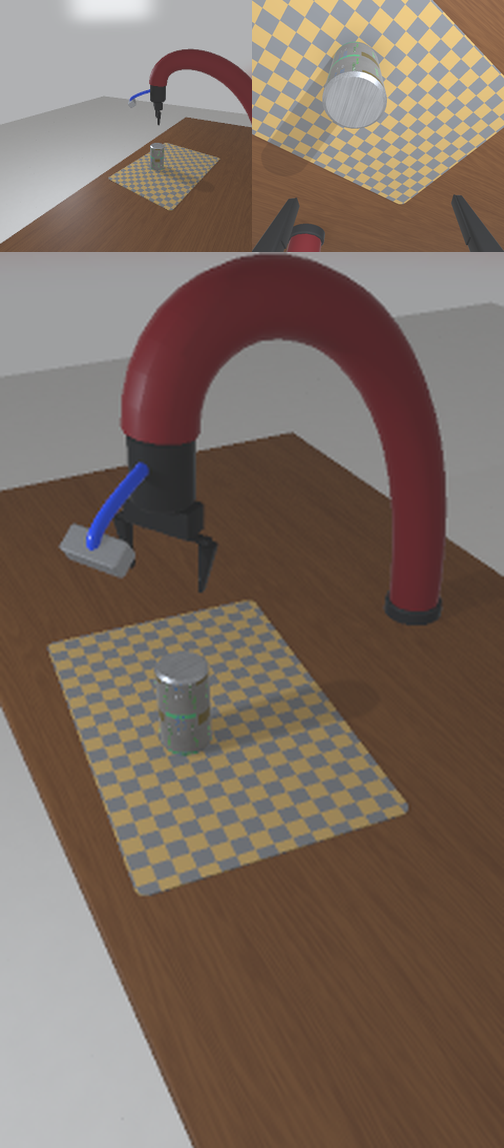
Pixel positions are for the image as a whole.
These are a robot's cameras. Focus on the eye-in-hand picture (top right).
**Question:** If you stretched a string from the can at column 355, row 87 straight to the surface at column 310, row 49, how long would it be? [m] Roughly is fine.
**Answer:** 0.14m

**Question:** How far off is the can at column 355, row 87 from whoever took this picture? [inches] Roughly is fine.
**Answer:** 8in

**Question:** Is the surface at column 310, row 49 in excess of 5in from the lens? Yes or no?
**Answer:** Yes

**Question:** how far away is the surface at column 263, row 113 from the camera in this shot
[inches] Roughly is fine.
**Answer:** 14in

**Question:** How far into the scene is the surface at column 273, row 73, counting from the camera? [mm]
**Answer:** 321mm

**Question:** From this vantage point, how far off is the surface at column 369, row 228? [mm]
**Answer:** 569mm

